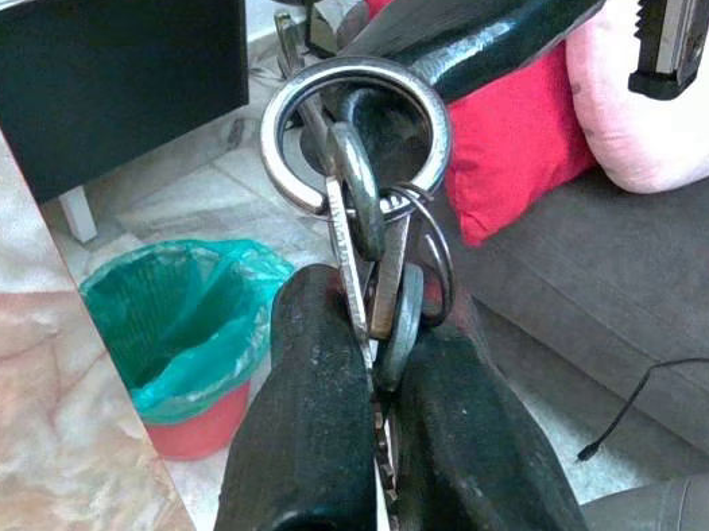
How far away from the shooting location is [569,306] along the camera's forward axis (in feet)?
2.339

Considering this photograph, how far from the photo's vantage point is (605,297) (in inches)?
26.85

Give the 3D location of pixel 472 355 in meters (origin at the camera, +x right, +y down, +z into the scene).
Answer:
(0.015, 0.012, 0.072)

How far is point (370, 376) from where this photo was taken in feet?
0.236

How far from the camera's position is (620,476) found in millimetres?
859

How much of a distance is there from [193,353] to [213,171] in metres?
0.695

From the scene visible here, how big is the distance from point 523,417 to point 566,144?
0.657 m

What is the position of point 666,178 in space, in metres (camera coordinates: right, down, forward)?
(0.355, -0.098, 0.632)

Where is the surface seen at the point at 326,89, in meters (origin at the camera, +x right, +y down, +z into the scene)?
(-0.004, -0.027, 0.085)

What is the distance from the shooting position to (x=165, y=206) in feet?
3.861

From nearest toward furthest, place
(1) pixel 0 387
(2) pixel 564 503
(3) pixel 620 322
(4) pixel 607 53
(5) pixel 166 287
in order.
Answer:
(2) pixel 564 503
(1) pixel 0 387
(4) pixel 607 53
(3) pixel 620 322
(5) pixel 166 287

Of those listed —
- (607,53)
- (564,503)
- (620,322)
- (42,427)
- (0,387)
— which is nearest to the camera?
(564,503)

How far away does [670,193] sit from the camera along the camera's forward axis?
0.680m

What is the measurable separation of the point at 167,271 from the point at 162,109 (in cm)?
32.2

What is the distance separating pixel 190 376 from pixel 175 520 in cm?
22.4

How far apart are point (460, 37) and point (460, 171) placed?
587 millimetres

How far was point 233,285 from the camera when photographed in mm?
769

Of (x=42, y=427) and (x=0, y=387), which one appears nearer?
(x=0, y=387)

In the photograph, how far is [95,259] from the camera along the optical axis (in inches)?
41.27

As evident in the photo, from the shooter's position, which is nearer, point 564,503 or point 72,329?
point 564,503

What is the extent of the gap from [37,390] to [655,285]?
0.651 meters

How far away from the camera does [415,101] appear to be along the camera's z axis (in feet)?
0.277

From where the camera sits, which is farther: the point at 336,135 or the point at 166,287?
the point at 166,287
